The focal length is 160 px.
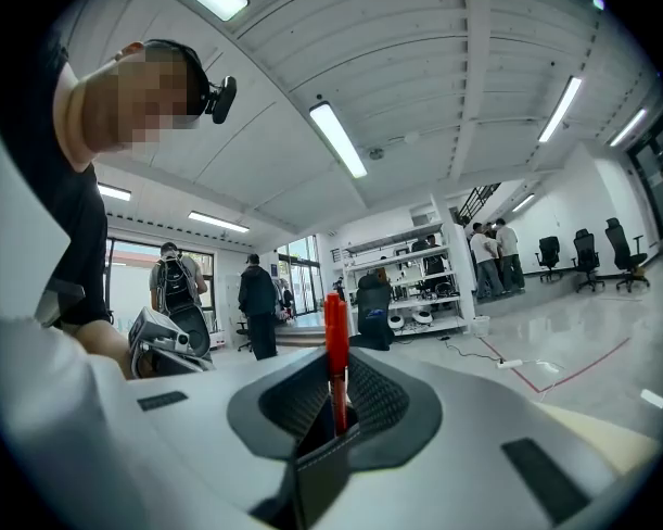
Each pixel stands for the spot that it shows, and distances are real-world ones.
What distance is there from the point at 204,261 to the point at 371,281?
436.1cm

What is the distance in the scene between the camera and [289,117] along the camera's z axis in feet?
4.569

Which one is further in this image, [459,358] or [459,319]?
[459,319]

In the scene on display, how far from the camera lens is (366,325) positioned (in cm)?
141.0

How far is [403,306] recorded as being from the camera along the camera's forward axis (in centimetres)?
243.8

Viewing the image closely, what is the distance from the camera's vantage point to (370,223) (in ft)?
21.348

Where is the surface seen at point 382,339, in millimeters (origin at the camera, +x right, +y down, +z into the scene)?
(451, 663, 1350)

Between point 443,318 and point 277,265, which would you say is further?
point 277,265

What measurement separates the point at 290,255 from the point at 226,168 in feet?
12.462

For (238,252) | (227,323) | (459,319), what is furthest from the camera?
(238,252)

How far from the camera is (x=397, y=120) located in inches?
59.61

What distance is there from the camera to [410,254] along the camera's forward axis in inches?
97.88

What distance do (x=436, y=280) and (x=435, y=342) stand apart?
4.053ft

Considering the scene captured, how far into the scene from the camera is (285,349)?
3.115 metres

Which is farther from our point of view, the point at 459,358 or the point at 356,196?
the point at 356,196

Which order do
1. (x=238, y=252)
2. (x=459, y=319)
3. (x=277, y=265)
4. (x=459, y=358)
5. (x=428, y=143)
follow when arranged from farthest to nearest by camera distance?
(x=277, y=265) > (x=238, y=252) > (x=459, y=319) > (x=428, y=143) > (x=459, y=358)

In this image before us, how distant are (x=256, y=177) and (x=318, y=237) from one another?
383.6 cm

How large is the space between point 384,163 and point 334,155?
91.3 centimetres

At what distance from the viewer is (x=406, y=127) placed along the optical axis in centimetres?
161.5

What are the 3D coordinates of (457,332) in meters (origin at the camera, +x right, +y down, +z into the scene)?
(1.997, 1.081, 2.110)

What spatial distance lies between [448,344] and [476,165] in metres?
3.213

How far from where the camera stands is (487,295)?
112.56 inches

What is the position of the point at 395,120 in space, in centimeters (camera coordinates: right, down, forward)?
(75.5, -174.4, 151.6)
